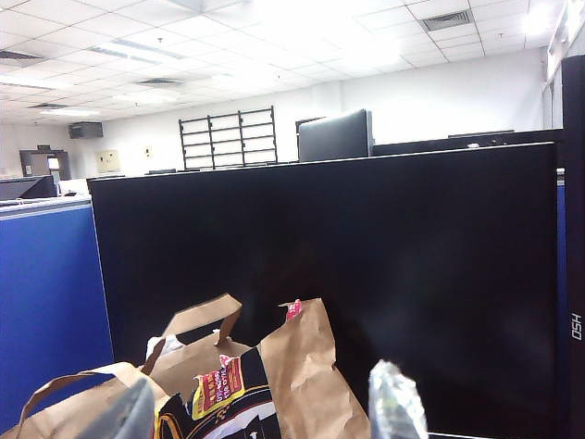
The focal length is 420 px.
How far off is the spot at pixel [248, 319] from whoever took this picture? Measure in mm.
600 mm
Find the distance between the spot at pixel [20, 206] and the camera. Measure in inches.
31.9 in
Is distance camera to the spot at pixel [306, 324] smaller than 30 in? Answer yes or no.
Yes
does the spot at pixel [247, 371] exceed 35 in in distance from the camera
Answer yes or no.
No
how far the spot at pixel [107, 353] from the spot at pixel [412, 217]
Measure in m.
0.780 m
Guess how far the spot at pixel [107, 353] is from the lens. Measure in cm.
96.3 cm
